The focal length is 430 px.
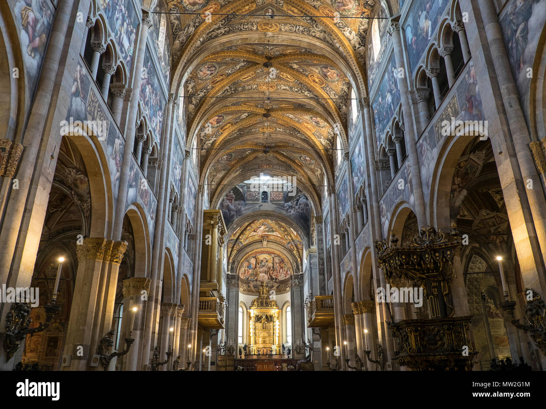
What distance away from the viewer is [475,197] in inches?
645

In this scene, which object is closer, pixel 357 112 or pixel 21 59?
pixel 21 59

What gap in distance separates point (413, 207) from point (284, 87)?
47.5ft

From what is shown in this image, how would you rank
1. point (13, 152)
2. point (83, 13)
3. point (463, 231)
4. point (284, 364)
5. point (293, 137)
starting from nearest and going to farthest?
point (13, 152) < point (83, 13) < point (463, 231) < point (293, 137) < point (284, 364)

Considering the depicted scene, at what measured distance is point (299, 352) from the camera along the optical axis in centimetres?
4300

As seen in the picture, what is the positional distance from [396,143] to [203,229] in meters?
17.6

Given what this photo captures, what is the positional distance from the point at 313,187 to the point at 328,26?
52.6ft

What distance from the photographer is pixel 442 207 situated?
11.6 metres

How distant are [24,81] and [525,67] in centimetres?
880

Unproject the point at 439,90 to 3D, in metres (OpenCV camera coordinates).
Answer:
(4.73, -3.26, 12.28)

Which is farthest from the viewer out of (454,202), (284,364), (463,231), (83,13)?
(284,364)

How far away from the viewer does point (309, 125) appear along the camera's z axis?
1128 inches

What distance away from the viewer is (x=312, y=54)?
2191 centimetres

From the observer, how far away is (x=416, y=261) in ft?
31.1

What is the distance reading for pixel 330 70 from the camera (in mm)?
22874

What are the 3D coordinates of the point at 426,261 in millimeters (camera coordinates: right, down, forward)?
(3339, 1236, 9404)

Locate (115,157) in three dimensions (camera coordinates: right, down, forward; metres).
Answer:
(-4.44, -1.32, 12.17)

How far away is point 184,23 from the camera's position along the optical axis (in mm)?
18784

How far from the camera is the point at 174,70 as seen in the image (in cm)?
1932

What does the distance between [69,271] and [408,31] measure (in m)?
18.7

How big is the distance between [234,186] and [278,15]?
1992cm

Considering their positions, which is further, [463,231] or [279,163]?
[279,163]

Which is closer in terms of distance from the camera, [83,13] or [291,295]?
[83,13]
